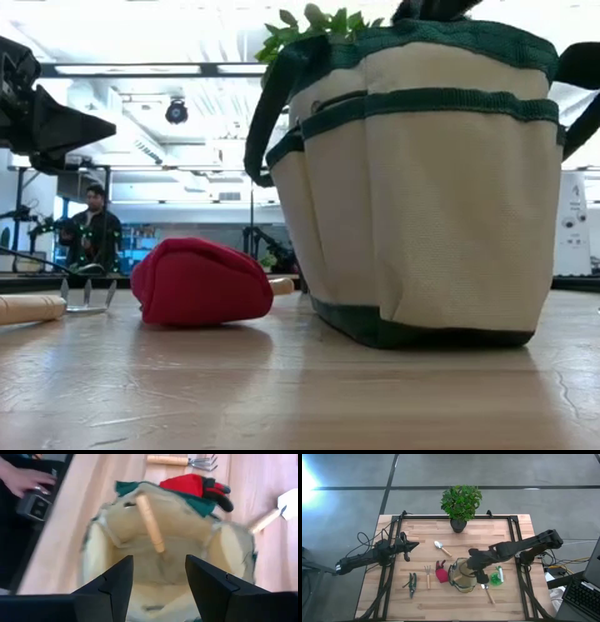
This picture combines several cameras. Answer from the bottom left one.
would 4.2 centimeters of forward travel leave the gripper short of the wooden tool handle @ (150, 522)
yes
